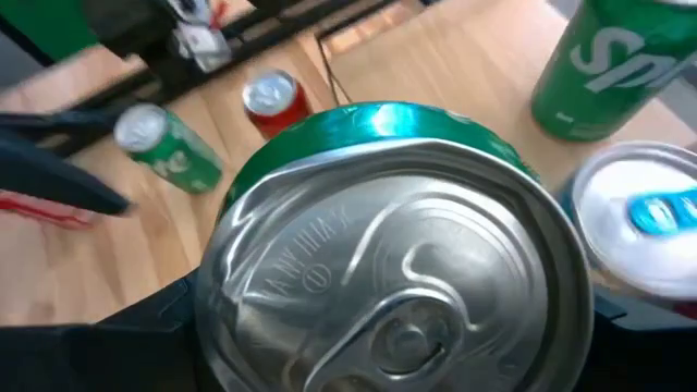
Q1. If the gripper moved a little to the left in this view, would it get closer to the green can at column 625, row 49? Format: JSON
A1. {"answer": "no"}

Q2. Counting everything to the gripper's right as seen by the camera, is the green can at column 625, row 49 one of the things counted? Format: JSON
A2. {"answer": "yes"}

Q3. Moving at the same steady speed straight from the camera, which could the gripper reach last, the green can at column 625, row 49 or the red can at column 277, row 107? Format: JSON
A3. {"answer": "the red can"}

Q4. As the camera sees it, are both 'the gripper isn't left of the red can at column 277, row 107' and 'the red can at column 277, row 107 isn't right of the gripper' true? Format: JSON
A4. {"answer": "yes"}

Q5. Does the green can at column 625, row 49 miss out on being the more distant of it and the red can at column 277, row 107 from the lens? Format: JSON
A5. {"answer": "yes"}

